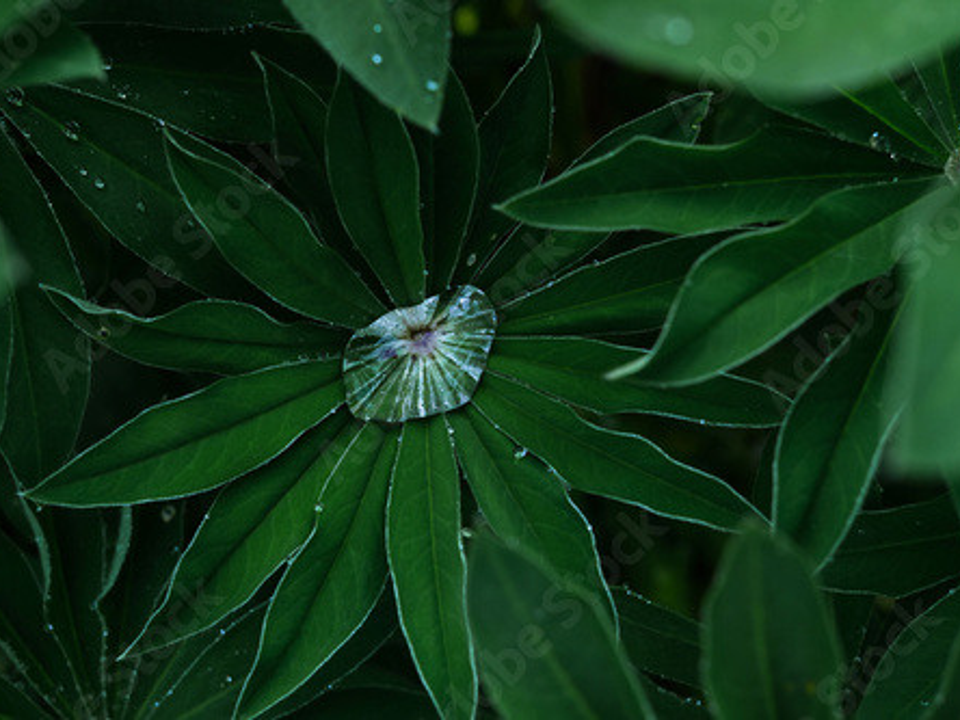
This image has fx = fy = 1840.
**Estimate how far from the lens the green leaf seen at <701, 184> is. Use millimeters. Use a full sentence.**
The camera is separated from the green leaf seen at <701, 184> by 307 mm.

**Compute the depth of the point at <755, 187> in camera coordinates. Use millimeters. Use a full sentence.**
The camera is separated from the point at <755, 187> by 311 mm.

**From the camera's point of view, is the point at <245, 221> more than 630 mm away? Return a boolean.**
False

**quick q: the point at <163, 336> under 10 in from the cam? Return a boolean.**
False

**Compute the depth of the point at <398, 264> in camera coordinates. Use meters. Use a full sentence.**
In camera coordinates, the point at <398, 264> has a depth of 0.338 m.

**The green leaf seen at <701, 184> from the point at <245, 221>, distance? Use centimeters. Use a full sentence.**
A straight line from the green leaf seen at <701, 184> to the point at <245, 221> would be 8.1 cm long.

